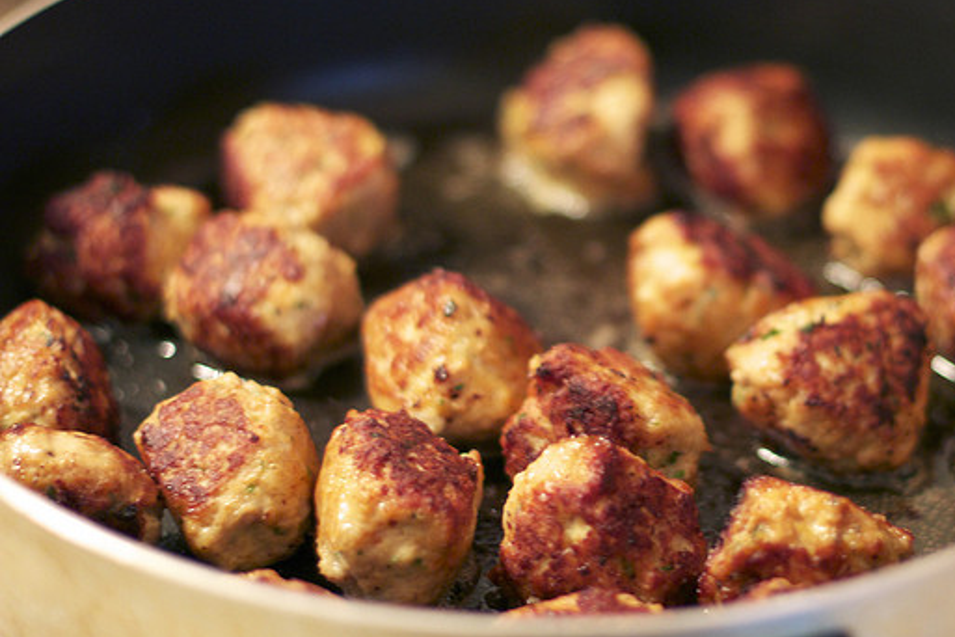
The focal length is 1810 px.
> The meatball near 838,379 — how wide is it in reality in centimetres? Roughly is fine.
Approx. 4 centimetres.
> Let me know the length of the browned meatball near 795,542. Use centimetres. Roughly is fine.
Approx. 4 centimetres.
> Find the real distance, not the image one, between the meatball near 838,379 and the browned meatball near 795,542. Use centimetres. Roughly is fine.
Approx. 5 centimetres.
